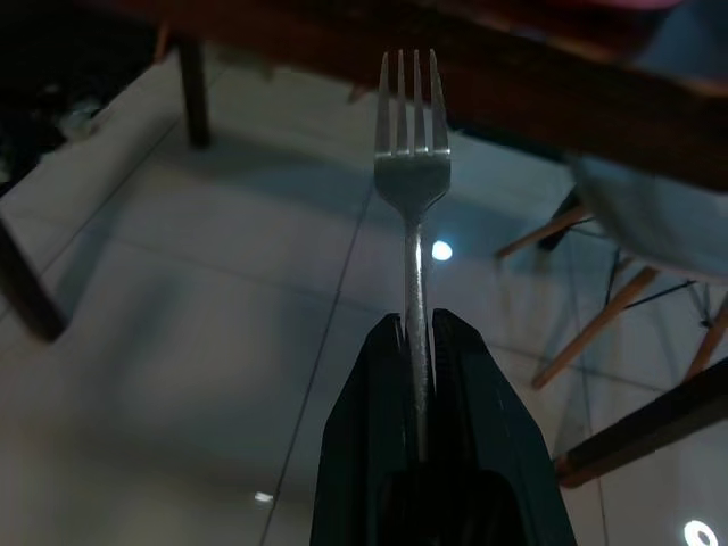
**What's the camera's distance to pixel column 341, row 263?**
41.2 inches

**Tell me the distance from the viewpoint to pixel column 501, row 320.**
39.6 inches

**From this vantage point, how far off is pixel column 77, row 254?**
36.3 inches

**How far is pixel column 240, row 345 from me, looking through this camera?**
34.2 inches

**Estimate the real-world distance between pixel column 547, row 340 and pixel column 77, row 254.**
38.7 inches

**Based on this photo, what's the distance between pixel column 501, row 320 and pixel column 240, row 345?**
21.6 inches

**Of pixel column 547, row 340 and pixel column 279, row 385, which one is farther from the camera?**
pixel column 547, row 340

